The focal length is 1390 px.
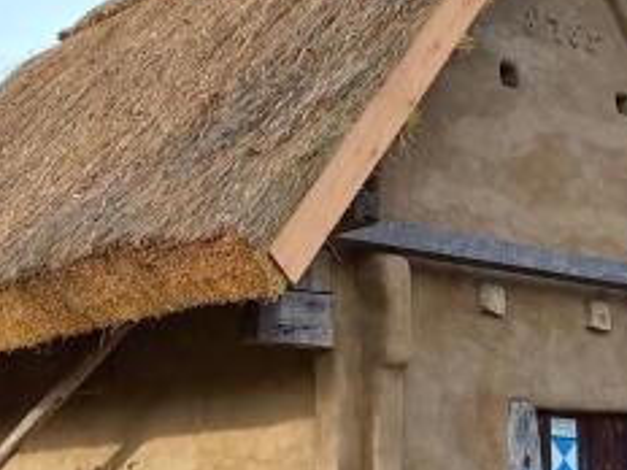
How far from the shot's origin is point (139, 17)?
10212 millimetres

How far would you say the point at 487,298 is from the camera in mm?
6512

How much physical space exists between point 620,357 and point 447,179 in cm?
143

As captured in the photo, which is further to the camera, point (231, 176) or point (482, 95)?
point (482, 95)

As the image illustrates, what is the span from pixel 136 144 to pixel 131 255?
140cm

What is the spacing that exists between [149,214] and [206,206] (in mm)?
339

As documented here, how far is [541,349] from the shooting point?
6.77m

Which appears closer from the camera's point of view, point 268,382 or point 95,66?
point 268,382

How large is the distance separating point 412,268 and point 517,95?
4.31 ft

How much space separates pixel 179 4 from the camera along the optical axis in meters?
9.53

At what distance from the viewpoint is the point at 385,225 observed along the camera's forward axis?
6.06 metres

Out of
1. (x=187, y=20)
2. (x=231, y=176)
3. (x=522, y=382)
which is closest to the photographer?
(x=231, y=176)

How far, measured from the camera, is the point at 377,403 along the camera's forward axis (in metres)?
5.85

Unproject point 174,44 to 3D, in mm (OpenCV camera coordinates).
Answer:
(-823, -1132, 8309)

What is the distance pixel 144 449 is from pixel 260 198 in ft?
7.01

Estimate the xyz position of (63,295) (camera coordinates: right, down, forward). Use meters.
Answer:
(-1.02, 0.25, 5.82)

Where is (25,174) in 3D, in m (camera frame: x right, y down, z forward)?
(-1.57, -0.34, 7.78)

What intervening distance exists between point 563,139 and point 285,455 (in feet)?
7.82

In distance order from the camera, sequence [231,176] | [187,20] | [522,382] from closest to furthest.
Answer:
1. [231,176]
2. [522,382]
3. [187,20]

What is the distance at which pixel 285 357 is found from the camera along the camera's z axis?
6092mm

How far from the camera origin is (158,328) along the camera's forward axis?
6866 mm

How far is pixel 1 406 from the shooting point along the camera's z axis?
8.22 m

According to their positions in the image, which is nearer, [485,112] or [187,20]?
[485,112]
